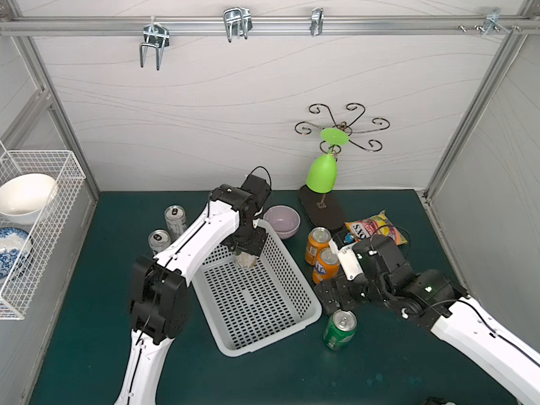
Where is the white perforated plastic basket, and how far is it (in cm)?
(252, 302), 96.7 cm
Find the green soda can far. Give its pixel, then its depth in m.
(340, 328), 0.812 m
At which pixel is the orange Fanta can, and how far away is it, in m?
(319, 237), 0.990 m
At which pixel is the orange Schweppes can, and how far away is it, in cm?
(325, 269), 93.8 cm
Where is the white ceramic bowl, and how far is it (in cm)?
(20, 199), 75.8 cm
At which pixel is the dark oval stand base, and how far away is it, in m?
(321, 210), 1.186 m
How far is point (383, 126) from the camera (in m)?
0.951
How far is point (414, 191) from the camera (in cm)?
128.4
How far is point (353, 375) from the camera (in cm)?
84.8
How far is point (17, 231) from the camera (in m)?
0.661
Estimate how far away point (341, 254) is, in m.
0.697
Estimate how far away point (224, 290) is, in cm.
99.4
